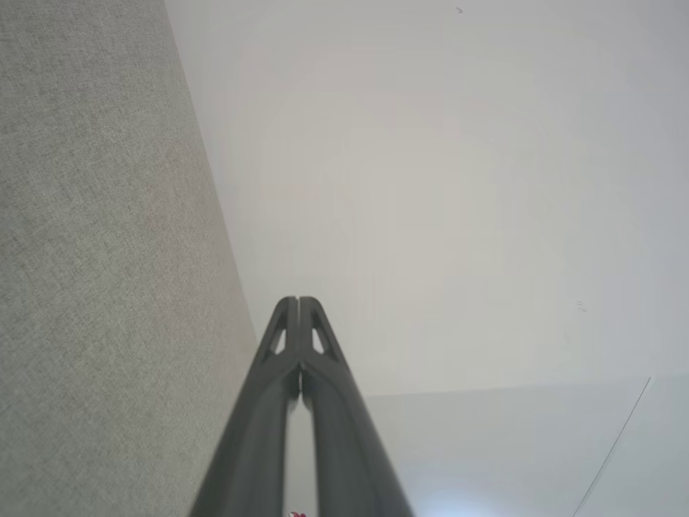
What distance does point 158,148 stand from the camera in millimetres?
261

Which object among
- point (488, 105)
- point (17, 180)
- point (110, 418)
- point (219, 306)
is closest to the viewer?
point (17, 180)

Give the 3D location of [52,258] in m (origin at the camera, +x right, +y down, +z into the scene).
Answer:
(-0.141, 0.000, 0.155)

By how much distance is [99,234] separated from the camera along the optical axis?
0.19 m

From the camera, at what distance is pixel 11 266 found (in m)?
0.14

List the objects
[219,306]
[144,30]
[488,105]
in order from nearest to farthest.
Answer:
[144,30]
[219,306]
[488,105]

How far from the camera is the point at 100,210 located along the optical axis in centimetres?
18.9

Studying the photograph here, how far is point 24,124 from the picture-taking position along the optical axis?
0.14 metres

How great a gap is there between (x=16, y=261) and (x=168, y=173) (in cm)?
15.3

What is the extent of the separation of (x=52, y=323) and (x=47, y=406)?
39 millimetres

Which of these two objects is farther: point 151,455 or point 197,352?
point 197,352

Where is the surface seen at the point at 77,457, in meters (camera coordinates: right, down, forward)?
(-0.135, 0.102, 0.165)

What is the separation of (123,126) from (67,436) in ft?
0.61

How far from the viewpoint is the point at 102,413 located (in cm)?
18.2

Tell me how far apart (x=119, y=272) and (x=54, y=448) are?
9.6 centimetres

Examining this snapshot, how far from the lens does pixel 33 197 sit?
146mm

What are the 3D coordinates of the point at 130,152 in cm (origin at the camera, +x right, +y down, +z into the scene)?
(-14.5, -7.2, 22.2)

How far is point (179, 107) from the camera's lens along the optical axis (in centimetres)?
31.4

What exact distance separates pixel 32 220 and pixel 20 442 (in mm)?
99

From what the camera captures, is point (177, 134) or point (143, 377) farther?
point (177, 134)

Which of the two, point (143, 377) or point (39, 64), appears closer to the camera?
point (39, 64)

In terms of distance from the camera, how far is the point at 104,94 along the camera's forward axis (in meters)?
0.20
